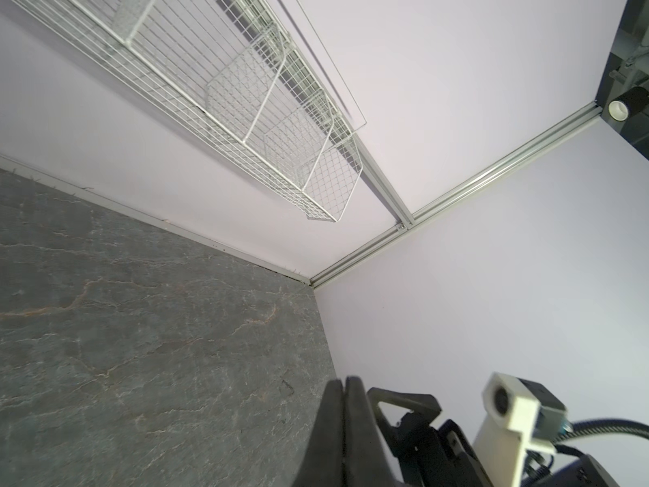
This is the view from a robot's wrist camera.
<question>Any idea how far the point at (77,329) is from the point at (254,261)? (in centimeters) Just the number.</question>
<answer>40.2</answer>
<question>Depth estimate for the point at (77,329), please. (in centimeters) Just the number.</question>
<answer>36.6</answer>
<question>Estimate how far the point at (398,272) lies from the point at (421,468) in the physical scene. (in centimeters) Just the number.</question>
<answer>62.5</answer>
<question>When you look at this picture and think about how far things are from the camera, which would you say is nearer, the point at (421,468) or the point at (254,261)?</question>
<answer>point at (421,468)</answer>
